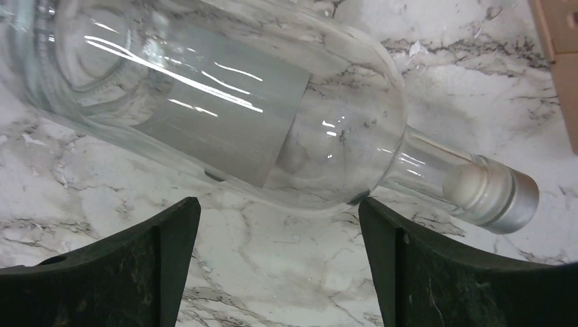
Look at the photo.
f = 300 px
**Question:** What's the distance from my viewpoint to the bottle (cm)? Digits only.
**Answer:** 14.7

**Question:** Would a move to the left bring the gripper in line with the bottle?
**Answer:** Yep.

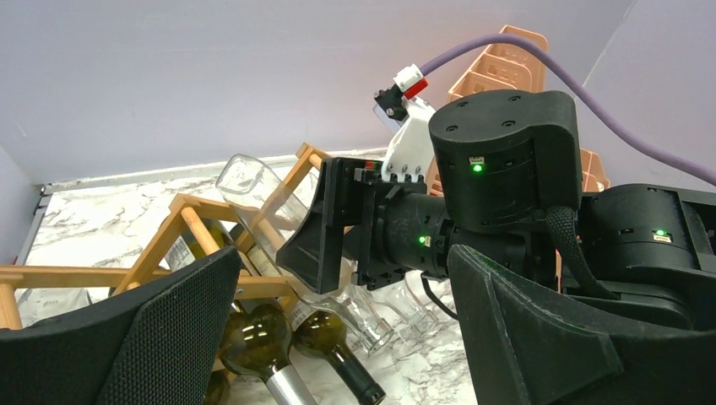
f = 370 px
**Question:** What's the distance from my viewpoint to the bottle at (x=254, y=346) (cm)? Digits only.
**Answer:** 33.8

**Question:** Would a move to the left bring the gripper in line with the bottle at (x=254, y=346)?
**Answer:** Yep.

